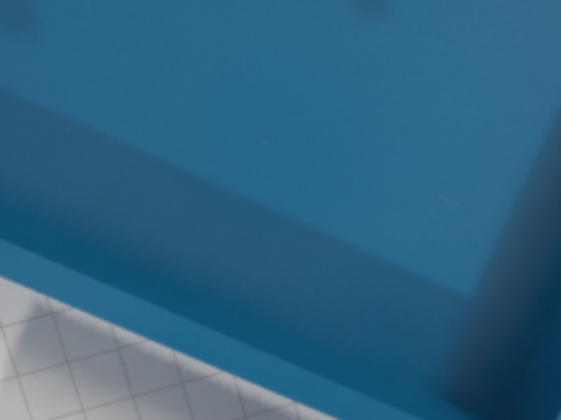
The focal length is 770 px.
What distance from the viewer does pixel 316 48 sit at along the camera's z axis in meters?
0.147

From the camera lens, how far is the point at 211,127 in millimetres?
148

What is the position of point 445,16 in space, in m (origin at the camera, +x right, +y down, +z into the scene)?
(0.032, -0.037, 0.146)

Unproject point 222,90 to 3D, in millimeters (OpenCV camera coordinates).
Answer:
(-11, -23, 148)

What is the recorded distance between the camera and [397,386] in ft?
0.482

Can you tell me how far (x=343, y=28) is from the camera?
147 mm

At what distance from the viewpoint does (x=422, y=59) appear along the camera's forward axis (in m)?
0.147

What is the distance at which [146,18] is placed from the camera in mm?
147

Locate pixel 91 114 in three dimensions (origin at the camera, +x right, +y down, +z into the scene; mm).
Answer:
(-36, -18, 149)

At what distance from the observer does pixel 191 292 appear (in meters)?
0.150

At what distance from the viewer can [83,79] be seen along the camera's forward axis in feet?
0.486

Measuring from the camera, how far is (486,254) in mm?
150
